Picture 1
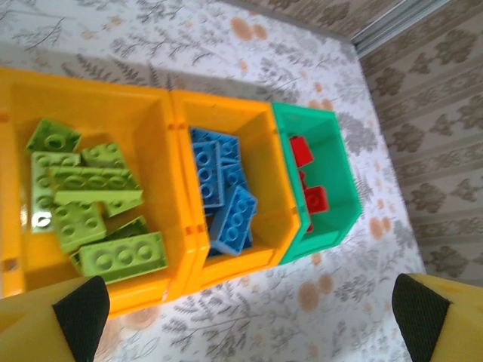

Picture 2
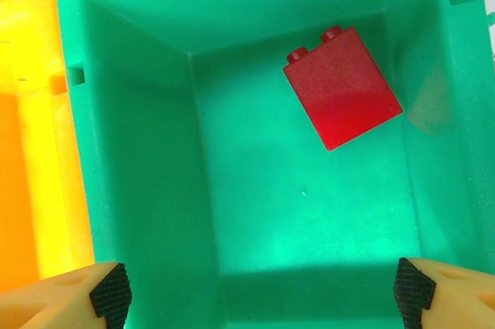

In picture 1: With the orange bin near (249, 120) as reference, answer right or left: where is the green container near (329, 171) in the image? Right
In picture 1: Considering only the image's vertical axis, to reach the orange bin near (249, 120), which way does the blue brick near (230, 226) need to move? Up
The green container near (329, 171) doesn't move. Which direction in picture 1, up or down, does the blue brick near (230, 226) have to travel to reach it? Up
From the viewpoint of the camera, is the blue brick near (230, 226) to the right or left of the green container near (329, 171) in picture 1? Left
